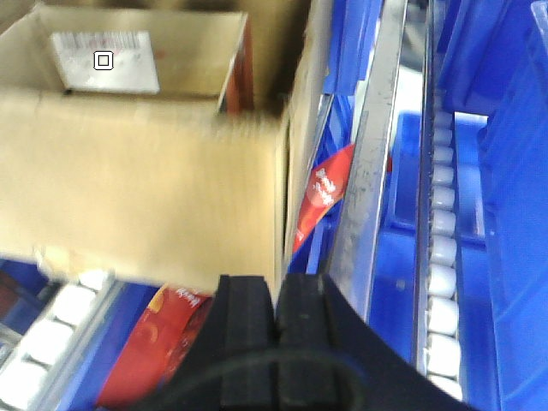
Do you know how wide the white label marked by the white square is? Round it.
6 cm
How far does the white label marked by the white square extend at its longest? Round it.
10 cm
